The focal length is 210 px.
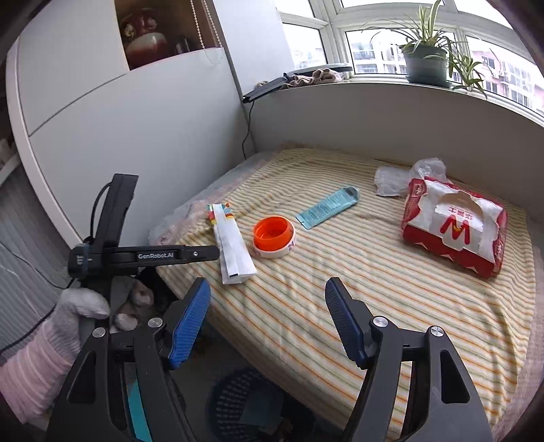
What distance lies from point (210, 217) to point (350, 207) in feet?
0.773

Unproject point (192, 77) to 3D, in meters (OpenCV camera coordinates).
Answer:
(-0.211, -0.413, 0.447)

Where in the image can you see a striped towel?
[340,272]

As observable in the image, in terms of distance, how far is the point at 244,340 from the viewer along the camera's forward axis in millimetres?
187

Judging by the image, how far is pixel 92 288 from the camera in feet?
0.486

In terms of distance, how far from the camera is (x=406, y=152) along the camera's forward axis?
0.336 meters

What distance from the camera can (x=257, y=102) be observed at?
1.756ft

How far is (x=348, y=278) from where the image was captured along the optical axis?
7.95 inches

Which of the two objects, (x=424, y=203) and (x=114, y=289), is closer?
(x=114, y=289)

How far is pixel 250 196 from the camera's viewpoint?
40.1 centimetres

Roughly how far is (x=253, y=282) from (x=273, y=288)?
0.026 m

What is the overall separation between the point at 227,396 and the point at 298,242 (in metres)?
0.429

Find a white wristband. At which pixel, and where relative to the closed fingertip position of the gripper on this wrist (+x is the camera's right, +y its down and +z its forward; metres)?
(285, 250), offset (0.020, -0.008, 0.119)

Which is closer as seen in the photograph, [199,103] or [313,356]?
[313,356]

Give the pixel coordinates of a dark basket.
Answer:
(245, 408)

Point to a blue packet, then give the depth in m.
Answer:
(326, 207), 0.293 m

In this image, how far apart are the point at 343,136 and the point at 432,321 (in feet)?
1.360

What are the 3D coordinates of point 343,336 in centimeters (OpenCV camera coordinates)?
(3.3, 4.9, 8.0)

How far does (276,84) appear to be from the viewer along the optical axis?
0.474 m

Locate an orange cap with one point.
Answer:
(272, 232)

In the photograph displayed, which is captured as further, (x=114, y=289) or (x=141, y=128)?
(x=141, y=128)

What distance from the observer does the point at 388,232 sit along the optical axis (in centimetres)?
23.5
